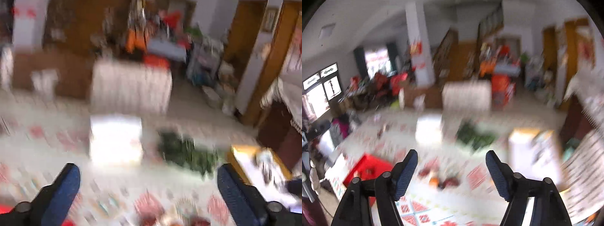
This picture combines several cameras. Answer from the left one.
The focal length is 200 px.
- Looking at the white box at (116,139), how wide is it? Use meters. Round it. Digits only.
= 0.14
